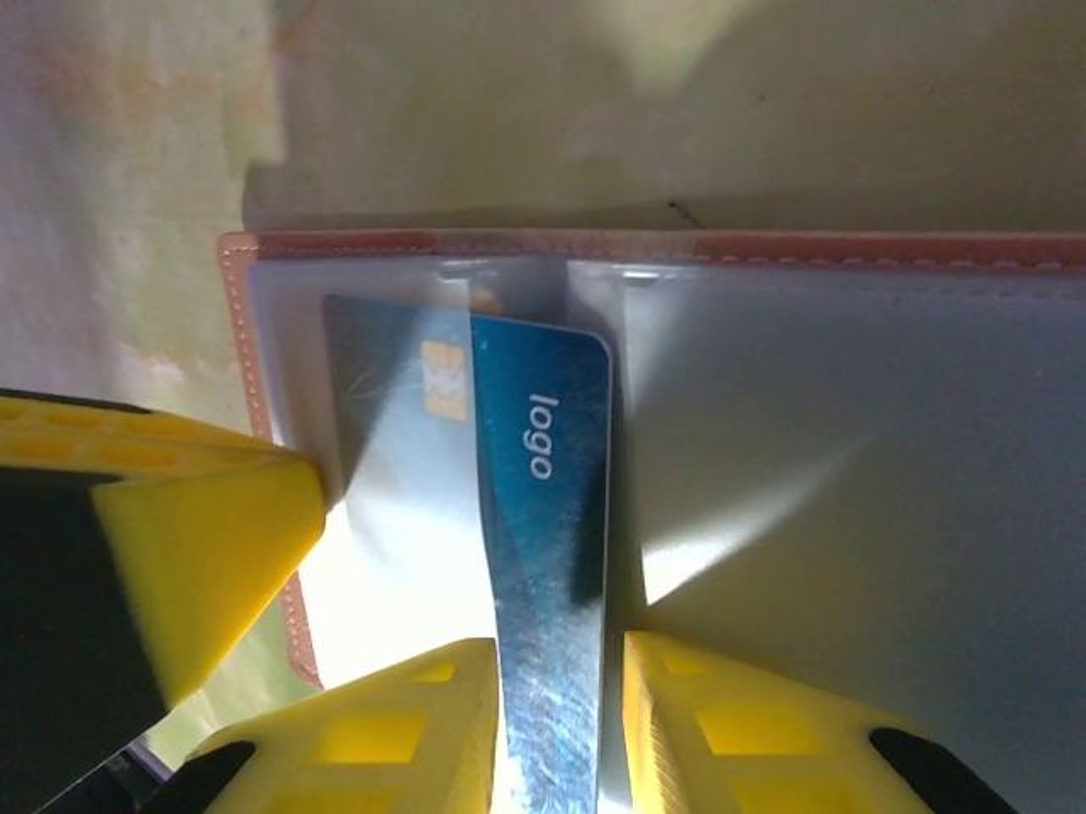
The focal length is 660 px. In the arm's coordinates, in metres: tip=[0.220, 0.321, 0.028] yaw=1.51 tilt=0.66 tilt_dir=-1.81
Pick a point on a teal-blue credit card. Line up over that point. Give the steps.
Teal-blue credit card: at (545, 509)
Going straight down, the gripper lands at: (577, 650)
Offset right in the picture ≈ -0.005 m
Offset up in the picture ≈ 0.022 m
Picture right, in the arm's axes = (cos(yaw), sin(yaw)) = (cos(1.51), sin(1.51)) = (0.061, 0.998)
Picture up, in the arm's axes = (-sin(yaw), cos(yaw)) = (-0.998, 0.061)
Move = offset right × picture right + offset up × picture up = -0.005 × (0.061, 0.998) + 0.022 × (-0.998, 0.061) = (-0.022, -0.004) m
New position = tip + move = (0.220, 0.321) + (-0.022, -0.004) = (0.198, 0.317) m
Distance to move = √((-0.022)² + (-0.004)²) = 0.022 m
Lined up before the move (within 0.02 m)? 0.022 ≥ 0.02, so no
